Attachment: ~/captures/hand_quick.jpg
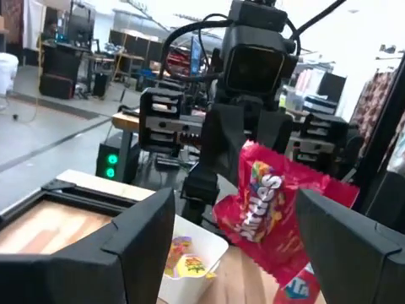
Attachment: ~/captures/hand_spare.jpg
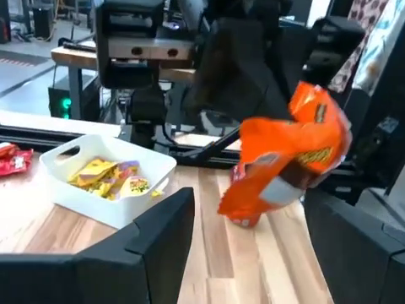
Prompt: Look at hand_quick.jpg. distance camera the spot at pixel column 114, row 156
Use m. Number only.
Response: 2.21

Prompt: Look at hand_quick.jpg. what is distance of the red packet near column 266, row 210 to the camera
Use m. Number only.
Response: 0.16

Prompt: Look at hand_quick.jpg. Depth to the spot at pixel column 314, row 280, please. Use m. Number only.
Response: 0.44

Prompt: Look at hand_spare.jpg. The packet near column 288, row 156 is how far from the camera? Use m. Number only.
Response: 0.11

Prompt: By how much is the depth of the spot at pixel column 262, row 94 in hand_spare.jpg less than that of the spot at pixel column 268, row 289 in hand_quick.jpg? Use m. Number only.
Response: 0.41

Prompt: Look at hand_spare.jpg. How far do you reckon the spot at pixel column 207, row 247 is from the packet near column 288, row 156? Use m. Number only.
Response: 0.37

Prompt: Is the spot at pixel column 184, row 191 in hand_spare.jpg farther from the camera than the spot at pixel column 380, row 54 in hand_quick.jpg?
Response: No.

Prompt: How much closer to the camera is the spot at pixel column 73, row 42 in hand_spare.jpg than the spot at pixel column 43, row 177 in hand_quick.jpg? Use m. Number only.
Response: 0.85

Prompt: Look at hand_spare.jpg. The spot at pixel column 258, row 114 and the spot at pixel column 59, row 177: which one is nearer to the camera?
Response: spot at pixel column 258, row 114

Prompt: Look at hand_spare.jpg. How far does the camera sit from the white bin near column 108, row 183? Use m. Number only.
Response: 0.51

